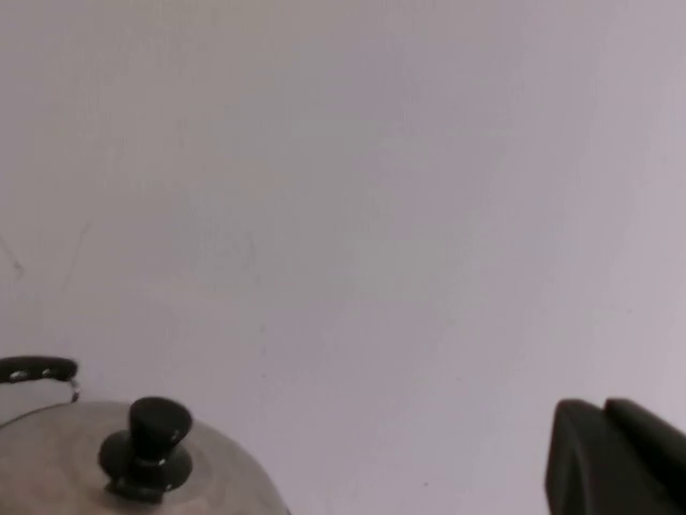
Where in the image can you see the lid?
(64,462)

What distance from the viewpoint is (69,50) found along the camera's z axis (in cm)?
45.8

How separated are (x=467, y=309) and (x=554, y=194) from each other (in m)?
0.12

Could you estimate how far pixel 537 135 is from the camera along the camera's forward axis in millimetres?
494

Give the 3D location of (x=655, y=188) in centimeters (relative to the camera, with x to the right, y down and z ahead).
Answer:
(24.8, -6.6, 51.9)

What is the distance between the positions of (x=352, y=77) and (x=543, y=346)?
290mm

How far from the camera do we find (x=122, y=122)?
0.48 metres

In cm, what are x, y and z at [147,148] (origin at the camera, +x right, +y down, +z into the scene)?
(-14.5, -9.2, 49.0)

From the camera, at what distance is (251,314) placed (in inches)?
21.46

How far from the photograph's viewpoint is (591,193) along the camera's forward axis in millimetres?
521

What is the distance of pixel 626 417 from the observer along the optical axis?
4.16 inches

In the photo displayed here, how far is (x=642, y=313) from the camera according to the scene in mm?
572

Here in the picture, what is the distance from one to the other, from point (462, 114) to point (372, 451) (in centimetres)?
31.5

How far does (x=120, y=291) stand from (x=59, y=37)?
0.19 meters

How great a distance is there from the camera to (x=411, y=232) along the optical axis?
52.9cm
